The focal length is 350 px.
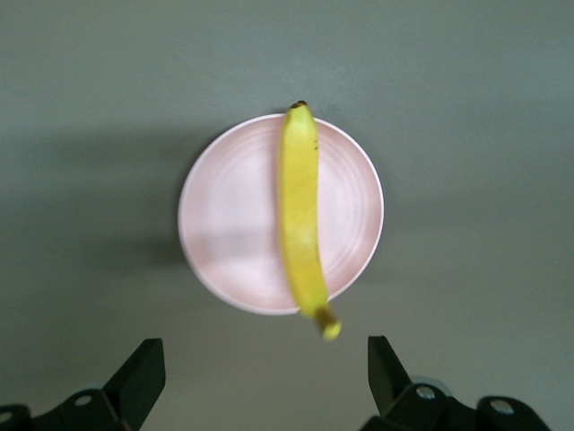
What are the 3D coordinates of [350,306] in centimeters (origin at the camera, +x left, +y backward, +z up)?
(-7.0, -39.6, -10.2)

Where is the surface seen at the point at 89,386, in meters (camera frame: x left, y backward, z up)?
(0.214, -0.368, -0.181)

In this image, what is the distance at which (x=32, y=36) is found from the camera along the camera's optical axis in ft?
0.92

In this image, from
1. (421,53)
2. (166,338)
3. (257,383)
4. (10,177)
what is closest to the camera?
(10,177)

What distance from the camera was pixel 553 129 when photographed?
1.252 feet

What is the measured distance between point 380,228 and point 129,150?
250mm

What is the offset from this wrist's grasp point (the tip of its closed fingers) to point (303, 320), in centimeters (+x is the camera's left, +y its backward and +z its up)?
(-2.7, -22.7, -5.6)

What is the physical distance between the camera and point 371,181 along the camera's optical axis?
0.34 meters

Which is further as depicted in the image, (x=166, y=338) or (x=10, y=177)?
(x=166, y=338)

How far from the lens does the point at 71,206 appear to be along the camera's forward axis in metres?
0.32

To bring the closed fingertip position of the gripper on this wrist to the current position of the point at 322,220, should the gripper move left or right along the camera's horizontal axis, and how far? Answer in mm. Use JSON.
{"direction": "right", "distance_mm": 44}

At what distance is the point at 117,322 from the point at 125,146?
18.0 cm

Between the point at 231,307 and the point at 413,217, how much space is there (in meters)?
0.22

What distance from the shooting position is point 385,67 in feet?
1.10

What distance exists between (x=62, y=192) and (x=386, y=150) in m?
0.31

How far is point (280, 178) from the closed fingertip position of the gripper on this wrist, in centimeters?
19.2

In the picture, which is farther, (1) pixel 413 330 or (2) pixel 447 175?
(1) pixel 413 330

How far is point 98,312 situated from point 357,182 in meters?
0.29

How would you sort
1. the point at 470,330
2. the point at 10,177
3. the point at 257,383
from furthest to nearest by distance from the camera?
the point at 470,330
the point at 257,383
the point at 10,177

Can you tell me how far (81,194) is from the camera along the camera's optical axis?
0.32 meters

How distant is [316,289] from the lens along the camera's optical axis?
0.35m

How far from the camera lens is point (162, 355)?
149 millimetres

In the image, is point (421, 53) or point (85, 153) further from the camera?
point (421, 53)

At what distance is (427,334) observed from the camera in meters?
0.42

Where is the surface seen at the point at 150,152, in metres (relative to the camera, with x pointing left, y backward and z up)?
(0.128, -0.318, 0.059)

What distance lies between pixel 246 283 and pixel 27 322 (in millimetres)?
218

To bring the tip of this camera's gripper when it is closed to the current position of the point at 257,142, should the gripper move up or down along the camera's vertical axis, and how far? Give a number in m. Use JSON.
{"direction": "up", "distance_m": 0.129}
